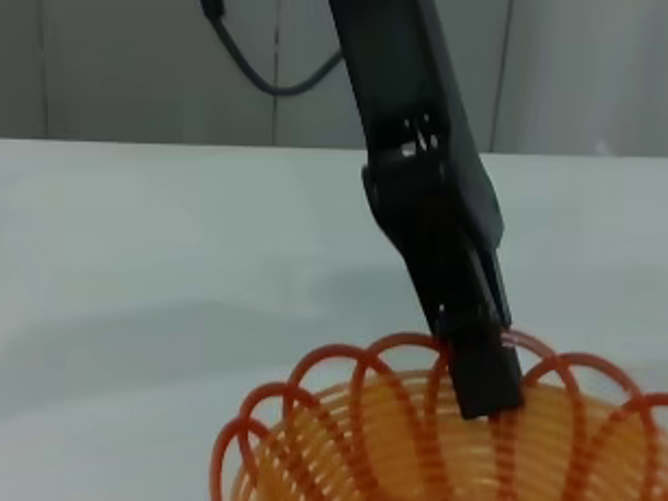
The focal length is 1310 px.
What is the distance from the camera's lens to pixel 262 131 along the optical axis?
189.9 centimetres

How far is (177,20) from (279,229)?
1.181 metres

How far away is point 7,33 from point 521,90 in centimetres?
69.4

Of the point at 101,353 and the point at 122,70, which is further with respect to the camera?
the point at 122,70

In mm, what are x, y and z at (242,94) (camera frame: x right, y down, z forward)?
(-128, -218, 1873)

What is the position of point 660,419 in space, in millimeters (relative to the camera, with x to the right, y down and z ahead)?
(136, 70, 546)

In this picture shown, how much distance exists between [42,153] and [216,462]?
320 mm

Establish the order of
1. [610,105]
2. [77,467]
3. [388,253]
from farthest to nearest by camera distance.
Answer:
1. [610,105]
2. [388,253]
3. [77,467]

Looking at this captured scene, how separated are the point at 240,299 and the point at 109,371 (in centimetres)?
8.7

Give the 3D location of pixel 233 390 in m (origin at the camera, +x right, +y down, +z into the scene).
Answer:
(-0.041, 0.058, 0.541)

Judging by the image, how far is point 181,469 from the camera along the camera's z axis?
0.490m

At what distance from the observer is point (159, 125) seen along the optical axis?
1876mm

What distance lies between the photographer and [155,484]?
0.480 meters

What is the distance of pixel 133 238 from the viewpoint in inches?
25.95

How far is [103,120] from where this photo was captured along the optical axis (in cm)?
185.9

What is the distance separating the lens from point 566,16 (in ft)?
5.384

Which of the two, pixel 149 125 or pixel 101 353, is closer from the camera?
pixel 101 353

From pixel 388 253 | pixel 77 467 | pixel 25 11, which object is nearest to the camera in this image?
pixel 77 467

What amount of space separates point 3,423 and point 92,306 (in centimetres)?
10.0

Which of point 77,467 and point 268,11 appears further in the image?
point 268,11

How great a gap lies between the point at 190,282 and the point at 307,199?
4.73 inches

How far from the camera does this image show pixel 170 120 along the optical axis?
1.876m

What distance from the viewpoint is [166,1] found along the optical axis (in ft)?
5.888
